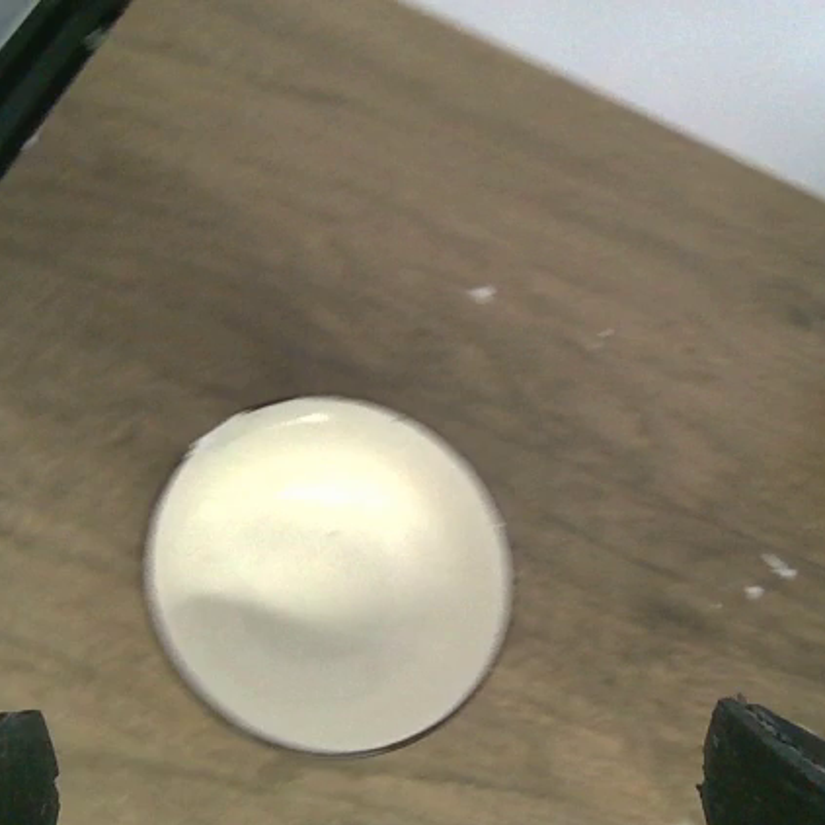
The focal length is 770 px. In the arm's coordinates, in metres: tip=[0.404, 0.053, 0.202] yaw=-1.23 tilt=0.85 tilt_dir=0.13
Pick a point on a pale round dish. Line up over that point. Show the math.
Pale round dish: at (330, 576)
Where the gripper would land: (255, 775)
Gap right in the picture ~ 0.023 m
Gap up in the picture ~ 0.069 m
Picture right, in the arm's axes = (cos(yaw), sin(yaw)) = (cos(-1.23), sin(-1.23)) = (0.334, -0.942)
Picture up, in the arm's axes = (-sin(yaw), cos(yaw)) = (0.942, 0.334)
Move = gap right * picture right + gap up * picture up = 0.023 * (0.334, -0.942) + 0.069 * (0.942, 0.334) = (0.073, 0.001) m
New position = tip + move = (0.404, 0.053) + (0.073, 0.001) = (0.477, 0.054) m
Length of the move = sqrt(0.073**2 + 0.001**2) = 0.073 m
Lined up to begin with (within 0.02 m)? 0.073 >= 0.02, so no
